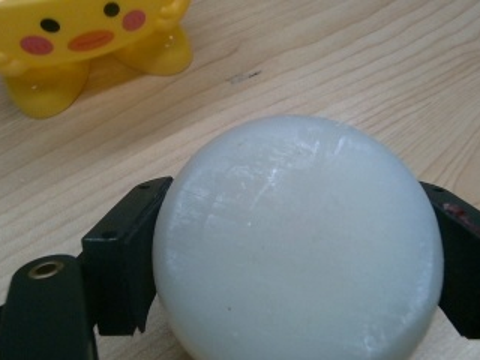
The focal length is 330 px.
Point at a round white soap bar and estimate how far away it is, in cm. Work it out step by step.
Location: (299, 255)
Edge pixels: (155, 238), (438, 238)
Size in pixels = 438 - 155 = 283 px
Physical size ~ 6.3 cm
Distance from the camera = focal length * physical size / size in pixels = 330 * 6.3 / 283 = 7.3 cm
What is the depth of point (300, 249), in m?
0.068
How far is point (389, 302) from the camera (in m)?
0.065
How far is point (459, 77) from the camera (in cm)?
17.4
